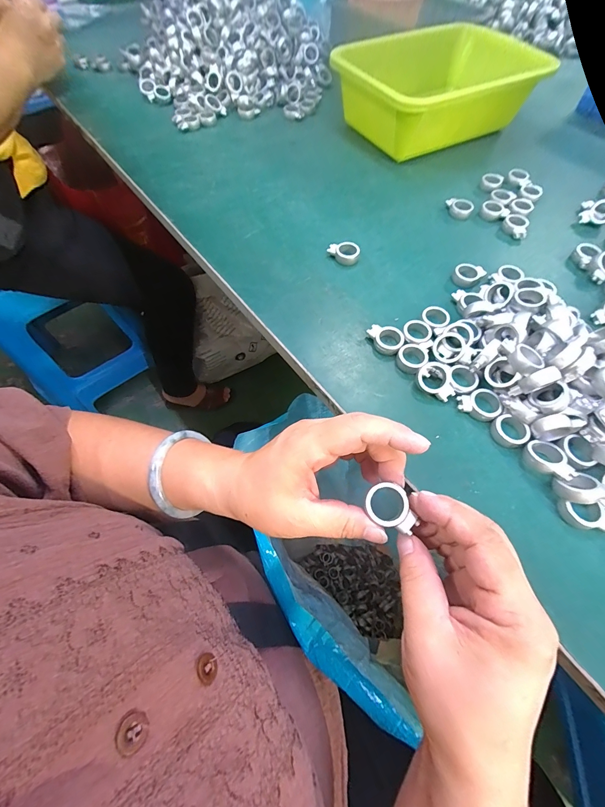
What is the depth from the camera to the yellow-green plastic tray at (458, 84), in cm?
46.5
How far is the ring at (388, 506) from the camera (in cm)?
19.4
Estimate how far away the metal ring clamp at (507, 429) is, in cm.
25.3
